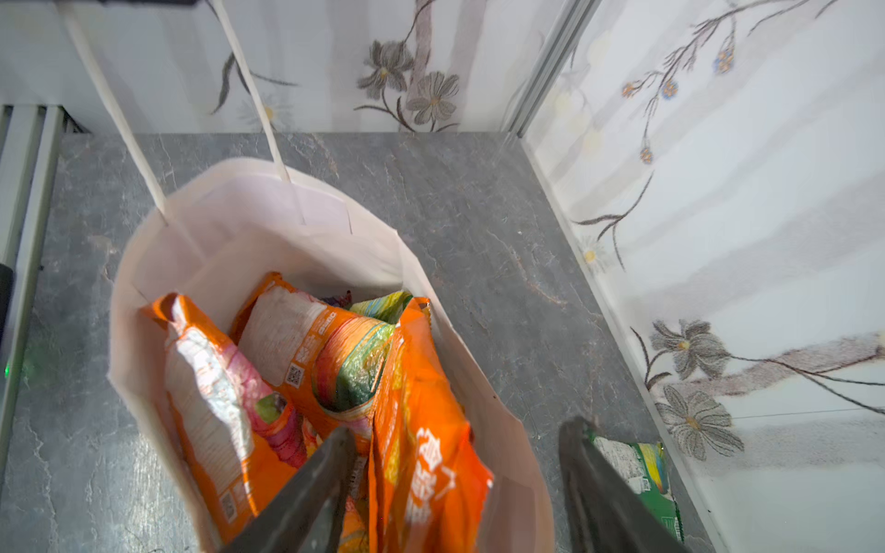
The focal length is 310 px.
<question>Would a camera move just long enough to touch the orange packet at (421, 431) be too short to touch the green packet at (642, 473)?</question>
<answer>yes</answer>
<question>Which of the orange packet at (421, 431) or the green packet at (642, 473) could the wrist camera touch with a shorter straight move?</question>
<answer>the orange packet</answer>
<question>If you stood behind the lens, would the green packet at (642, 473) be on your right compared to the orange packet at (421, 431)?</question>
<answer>yes</answer>
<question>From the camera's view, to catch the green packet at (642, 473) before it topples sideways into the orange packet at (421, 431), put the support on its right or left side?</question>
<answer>left</answer>
